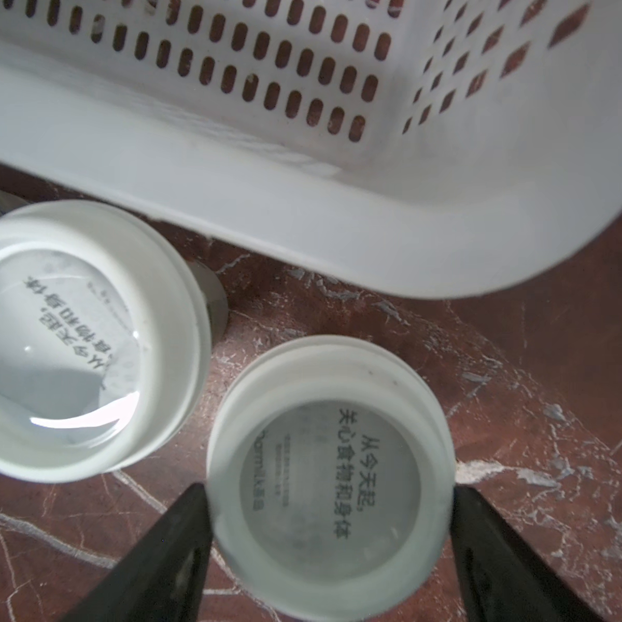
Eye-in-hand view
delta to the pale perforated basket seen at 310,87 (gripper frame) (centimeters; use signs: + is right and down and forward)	(-1, -10, 11)
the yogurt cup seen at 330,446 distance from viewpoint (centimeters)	10
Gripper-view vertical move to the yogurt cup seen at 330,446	up
